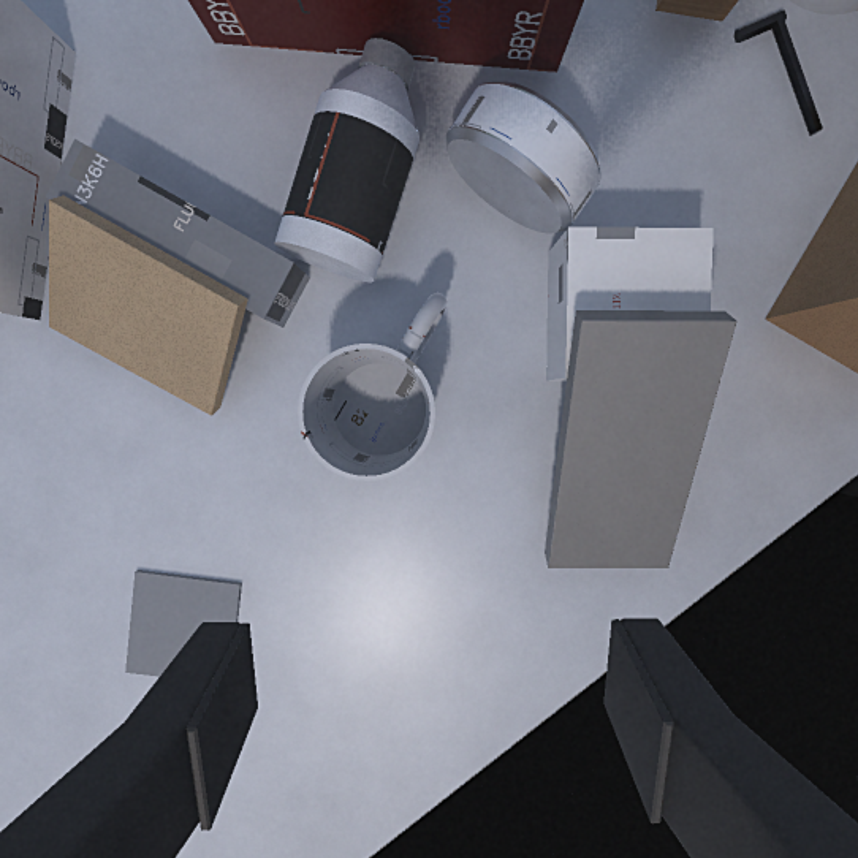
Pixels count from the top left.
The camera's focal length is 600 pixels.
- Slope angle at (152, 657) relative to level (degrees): 0
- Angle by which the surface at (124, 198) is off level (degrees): 0
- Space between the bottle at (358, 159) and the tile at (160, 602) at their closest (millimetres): 210
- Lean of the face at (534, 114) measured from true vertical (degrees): 85
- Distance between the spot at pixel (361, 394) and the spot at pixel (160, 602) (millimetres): 189
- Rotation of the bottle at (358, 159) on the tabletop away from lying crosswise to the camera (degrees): 71
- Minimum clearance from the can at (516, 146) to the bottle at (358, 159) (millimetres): 17
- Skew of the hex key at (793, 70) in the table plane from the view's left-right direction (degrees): 67
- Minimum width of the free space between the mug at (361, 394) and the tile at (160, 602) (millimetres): 114
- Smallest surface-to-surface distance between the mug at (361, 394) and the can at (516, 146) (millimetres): 68
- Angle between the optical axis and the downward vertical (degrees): 3
